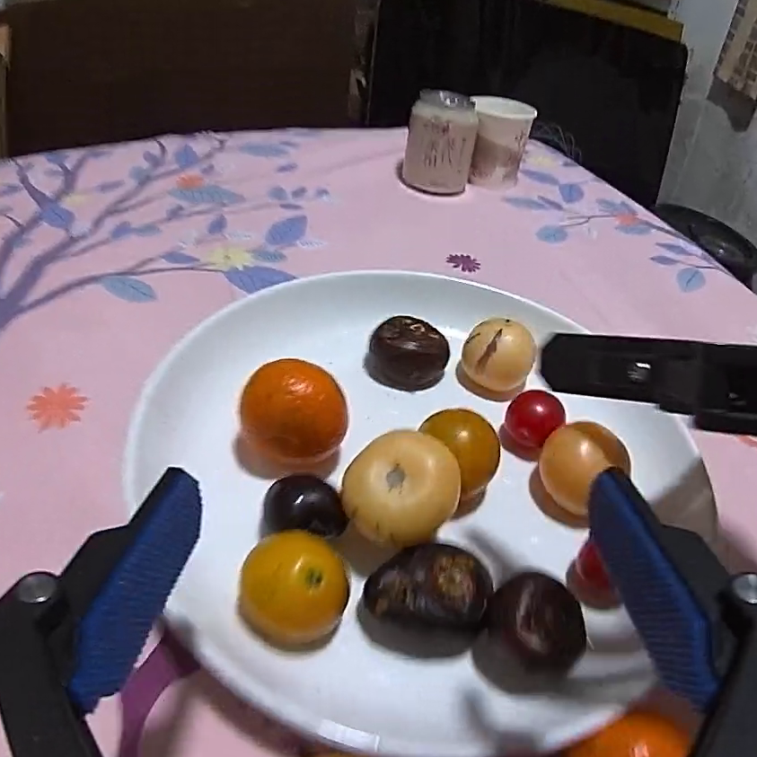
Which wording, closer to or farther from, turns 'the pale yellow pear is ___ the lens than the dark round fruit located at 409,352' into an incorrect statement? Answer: farther from
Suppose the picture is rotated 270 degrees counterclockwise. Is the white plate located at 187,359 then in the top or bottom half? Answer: top
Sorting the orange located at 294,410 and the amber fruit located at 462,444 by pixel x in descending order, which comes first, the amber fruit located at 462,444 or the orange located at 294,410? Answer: the amber fruit
